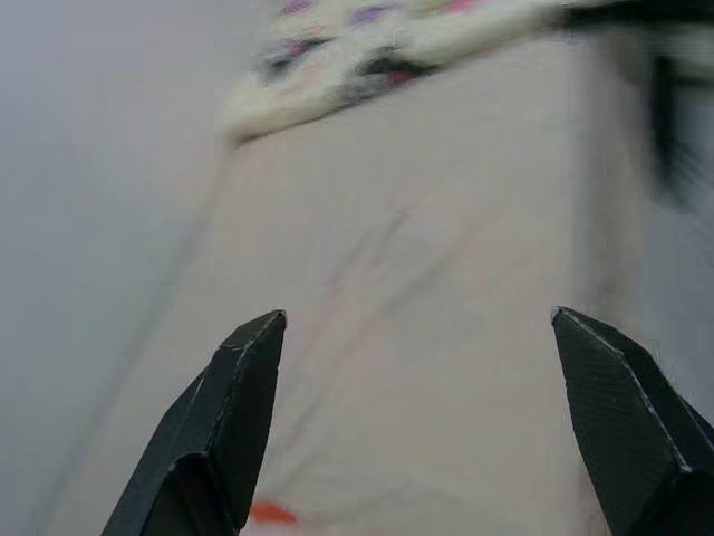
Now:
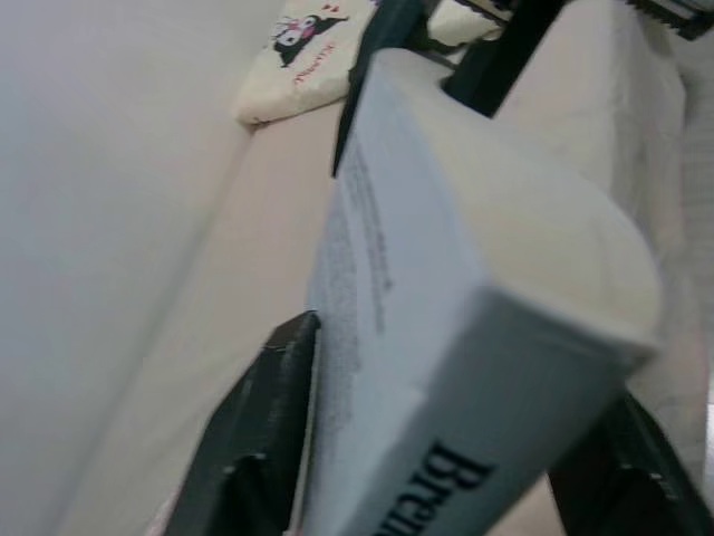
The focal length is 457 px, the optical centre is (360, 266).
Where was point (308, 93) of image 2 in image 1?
[294, 109]
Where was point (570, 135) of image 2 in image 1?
[539, 154]
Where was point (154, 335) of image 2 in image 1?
[136, 339]
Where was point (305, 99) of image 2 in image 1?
[290, 115]
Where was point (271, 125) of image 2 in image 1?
[256, 140]
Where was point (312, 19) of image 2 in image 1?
[299, 38]
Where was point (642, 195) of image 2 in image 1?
[602, 210]
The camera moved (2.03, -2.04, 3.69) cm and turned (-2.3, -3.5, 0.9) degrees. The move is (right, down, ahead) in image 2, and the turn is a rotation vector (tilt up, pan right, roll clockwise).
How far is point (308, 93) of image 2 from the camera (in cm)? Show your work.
Match in image 1: (294, 109)
Lens distortion: small
With the camera's turn undone = (294, 109) rotated by (2.3, 3.5, -0.9) degrees = (319, 90)
Disparity in x = 319 − 308 = 11 px
Pixels from centre = 319 − 360 = -41 px
Depth = (focal length × move right − pixels from centre × move ahead) / disparity = (457 × 2.03 − (-41) × 3.69) / 11 = (927.71 − (-151.29)) / 11 = 1079 / 11 = 98.1 cm
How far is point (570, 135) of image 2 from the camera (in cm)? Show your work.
Match in image 1: (539, 154)
Lens distortion: small
With the camera's turn undone = (539, 154) rotated by (2.3, 3.5, -0.9) degrees = (572, 128)
Disparity in y = 128 − 135 = -7 px, too small to triangulate
Depth ≈ 59.2 cm
